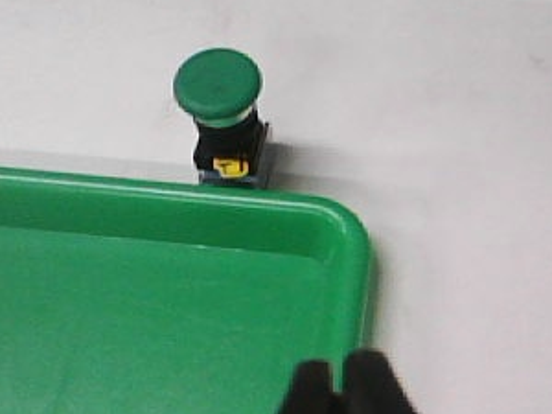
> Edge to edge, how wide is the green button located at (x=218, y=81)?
Best guess: 3.7 centimetres.
